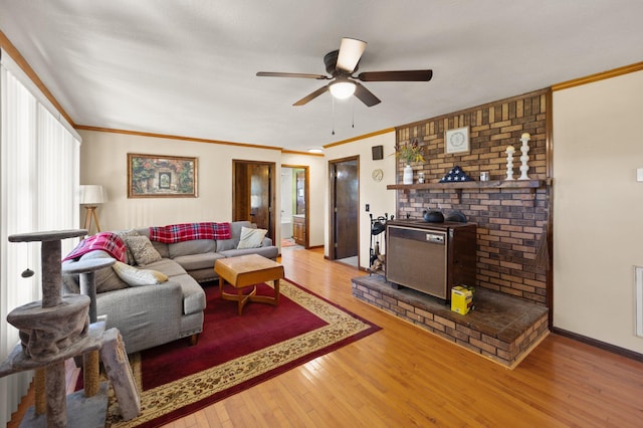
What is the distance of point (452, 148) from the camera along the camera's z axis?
354 centimetres

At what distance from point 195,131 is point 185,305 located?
10.3 ft

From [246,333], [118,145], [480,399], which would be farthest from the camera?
[118,145]

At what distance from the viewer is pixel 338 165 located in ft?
18.8

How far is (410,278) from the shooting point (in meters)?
3.11

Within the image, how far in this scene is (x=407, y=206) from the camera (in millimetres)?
4137

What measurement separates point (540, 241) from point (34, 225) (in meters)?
4.54

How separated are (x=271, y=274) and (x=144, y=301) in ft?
4.29

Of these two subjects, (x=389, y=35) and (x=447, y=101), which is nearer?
(x=389, y=35)

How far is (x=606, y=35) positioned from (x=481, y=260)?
2.27 m

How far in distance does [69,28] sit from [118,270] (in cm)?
182

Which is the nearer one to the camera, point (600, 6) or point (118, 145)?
point (600, 6)

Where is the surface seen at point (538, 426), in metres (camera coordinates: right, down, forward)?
(1.28, 1.26, 1.63)

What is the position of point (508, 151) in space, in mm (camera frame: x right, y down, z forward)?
(2001, -671, 2939)

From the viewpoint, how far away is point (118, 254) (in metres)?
3.12

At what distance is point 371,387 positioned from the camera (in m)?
1.95

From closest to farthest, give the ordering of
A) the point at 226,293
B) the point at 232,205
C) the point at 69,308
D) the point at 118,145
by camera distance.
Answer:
the point at 69,308
the point at 226,293
the point at 118,145
the point at 232,205

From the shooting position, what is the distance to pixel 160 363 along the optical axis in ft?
7.30

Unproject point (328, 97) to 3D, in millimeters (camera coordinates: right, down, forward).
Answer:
(71, -1266, 3002)

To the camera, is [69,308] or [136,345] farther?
[136,345]

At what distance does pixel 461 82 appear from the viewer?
8.66ft

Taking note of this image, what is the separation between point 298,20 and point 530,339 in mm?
3171

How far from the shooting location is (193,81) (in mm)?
2596
